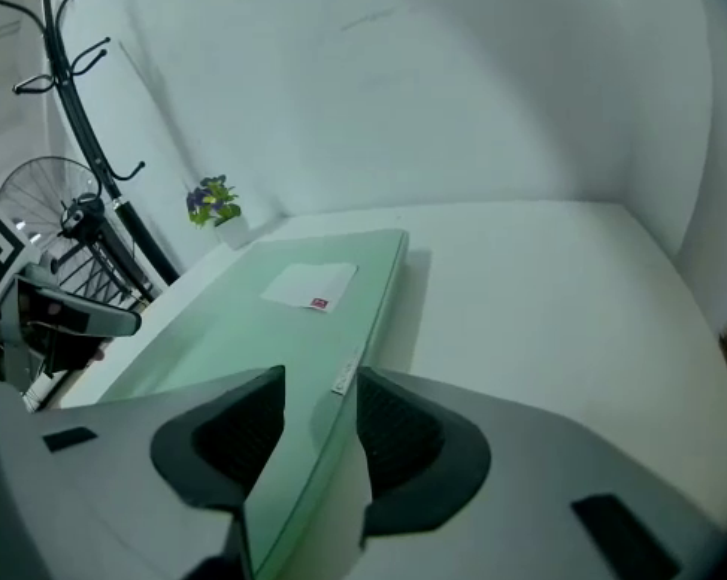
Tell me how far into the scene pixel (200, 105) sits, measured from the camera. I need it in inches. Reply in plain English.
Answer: Looks like 13 inches.
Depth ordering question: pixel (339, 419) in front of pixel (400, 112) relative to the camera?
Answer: Yes.
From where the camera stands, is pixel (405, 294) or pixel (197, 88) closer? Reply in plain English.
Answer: Pixel (405, 294) is nearer.
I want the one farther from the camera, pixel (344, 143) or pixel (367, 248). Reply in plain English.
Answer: Pixel (344, 143), by depth.
